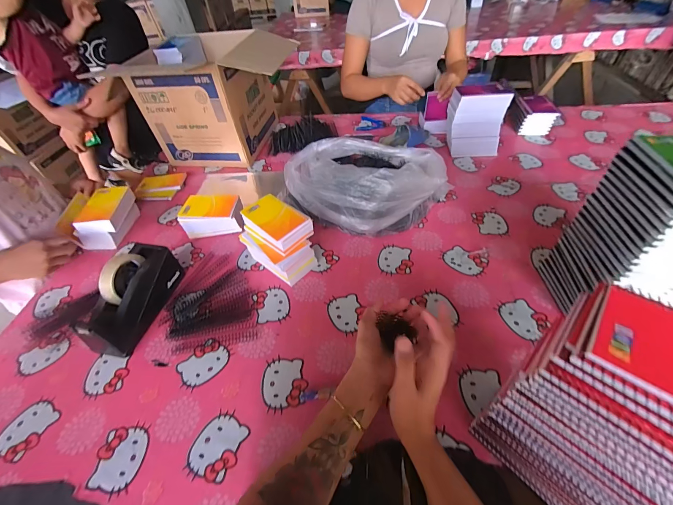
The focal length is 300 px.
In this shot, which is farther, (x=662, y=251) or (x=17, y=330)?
(x=17, y=330)

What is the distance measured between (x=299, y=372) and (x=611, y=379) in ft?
1.350

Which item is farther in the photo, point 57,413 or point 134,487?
point 57,413

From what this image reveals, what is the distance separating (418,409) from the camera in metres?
0.340

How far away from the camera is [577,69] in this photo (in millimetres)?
2044

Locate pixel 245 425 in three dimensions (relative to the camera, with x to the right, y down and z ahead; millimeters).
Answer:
(-140, 266, 463)

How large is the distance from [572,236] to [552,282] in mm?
107

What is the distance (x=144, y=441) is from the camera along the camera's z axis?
0.460m

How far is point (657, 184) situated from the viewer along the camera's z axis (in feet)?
1.207

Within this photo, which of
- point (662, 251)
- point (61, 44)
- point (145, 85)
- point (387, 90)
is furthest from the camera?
point (61, 44)

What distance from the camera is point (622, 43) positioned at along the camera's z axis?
5.766 feet

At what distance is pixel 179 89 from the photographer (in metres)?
0.813

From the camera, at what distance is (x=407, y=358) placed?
34.7 cm

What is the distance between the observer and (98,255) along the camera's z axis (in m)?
0.759

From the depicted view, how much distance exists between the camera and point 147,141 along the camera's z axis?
1.291 meters

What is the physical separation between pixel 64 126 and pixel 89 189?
2.042 ft

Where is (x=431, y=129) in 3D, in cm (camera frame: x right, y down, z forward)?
(32.1, -41.4, 101.8)

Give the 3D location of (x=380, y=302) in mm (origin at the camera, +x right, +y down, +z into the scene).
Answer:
(68, 76, 464)

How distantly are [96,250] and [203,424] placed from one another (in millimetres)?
566

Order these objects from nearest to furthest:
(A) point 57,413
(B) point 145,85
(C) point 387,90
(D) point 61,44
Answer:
(A) point 57,413, (B) point 145,85, (C) point 387,90, (D) point 61,44

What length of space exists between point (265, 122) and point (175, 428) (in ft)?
3.040

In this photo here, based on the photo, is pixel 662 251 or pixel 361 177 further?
pixel 361 177

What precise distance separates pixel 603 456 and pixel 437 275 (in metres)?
0.394
